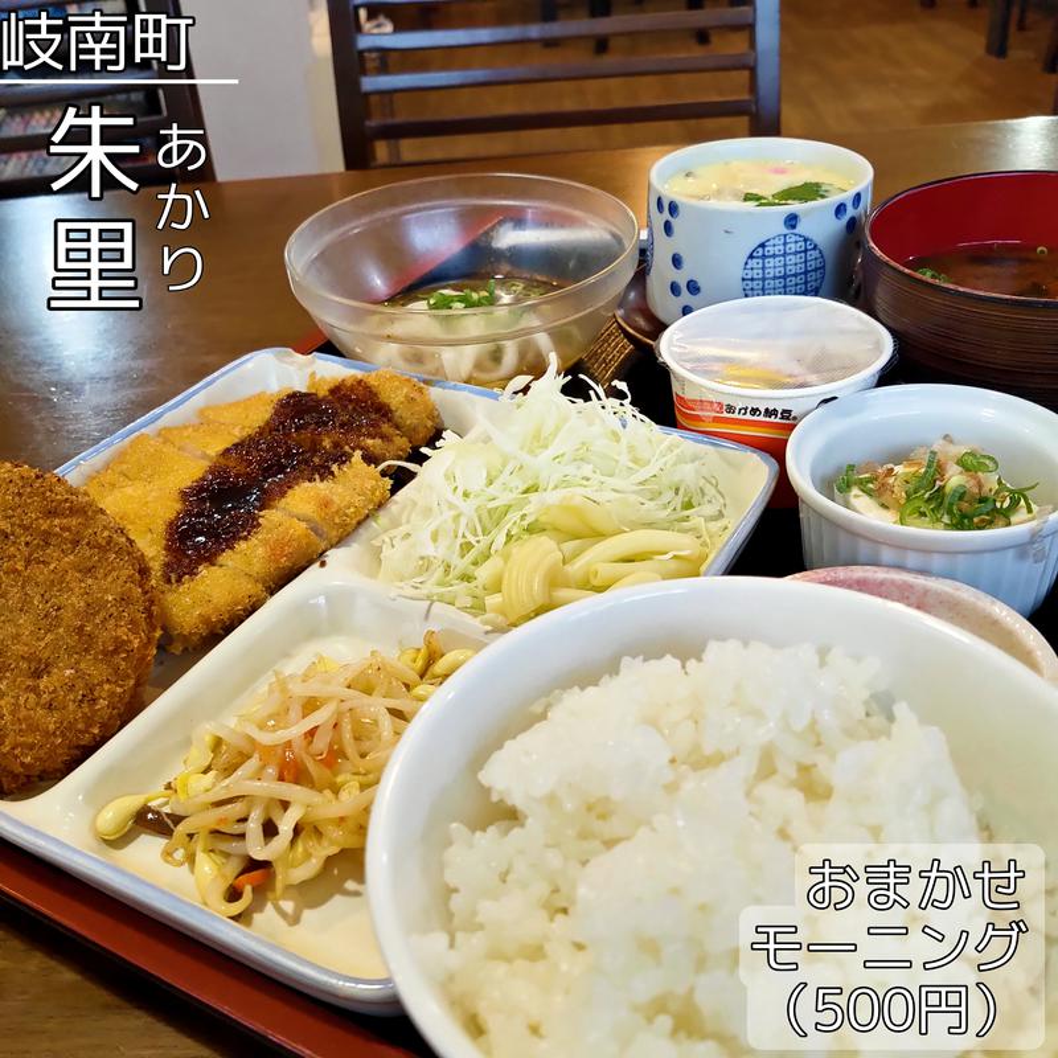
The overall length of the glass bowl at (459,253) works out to 12.8 centimetres.
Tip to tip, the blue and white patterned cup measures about 7.5 centimetres.
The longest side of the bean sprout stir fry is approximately 9.4 centimetres.
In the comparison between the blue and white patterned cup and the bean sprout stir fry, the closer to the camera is the bean sprout stir fry.
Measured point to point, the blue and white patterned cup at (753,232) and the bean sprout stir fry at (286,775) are 23.2 centimetres apart.
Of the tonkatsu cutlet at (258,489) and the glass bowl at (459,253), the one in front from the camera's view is the tonkatsu cutlet.
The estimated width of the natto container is 6.8 centimetres.
